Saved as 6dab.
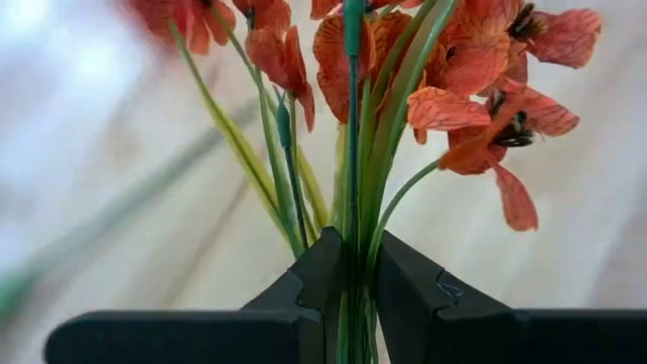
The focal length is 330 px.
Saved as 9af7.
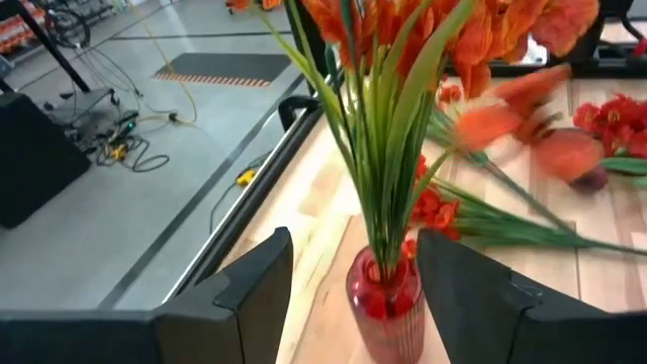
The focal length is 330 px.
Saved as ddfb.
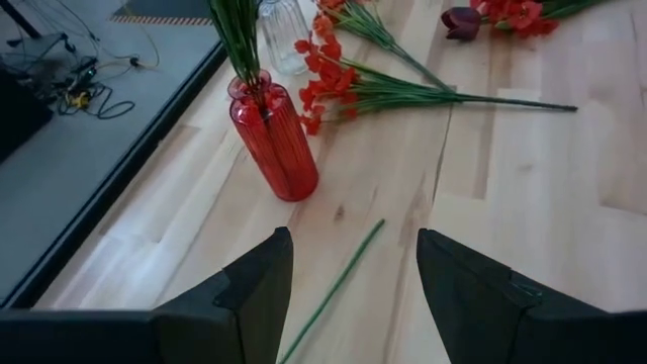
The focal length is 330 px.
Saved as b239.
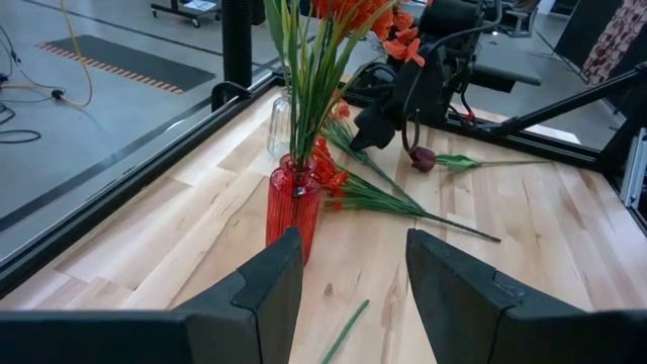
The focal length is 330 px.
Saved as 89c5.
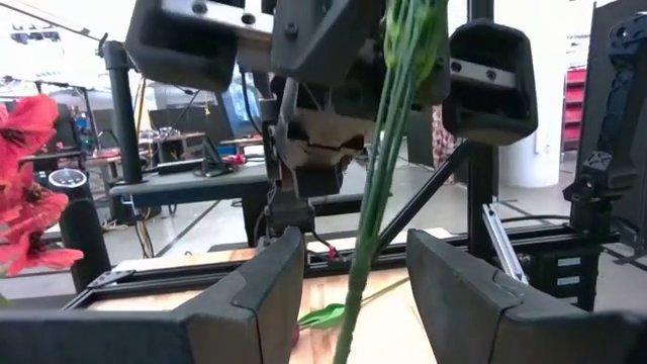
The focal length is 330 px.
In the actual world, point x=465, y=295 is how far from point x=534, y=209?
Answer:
384 centimetres.
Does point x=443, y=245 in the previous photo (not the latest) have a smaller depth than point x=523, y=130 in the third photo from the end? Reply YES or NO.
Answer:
YES.
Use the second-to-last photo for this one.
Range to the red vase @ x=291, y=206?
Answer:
32 centimetres.
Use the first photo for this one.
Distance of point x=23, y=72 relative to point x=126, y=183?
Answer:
13 centimetres.
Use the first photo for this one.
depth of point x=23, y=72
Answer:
26 centimetres.
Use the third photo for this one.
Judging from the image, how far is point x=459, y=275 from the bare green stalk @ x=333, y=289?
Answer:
21 centimetres.
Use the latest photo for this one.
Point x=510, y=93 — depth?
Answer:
17 centimetres.
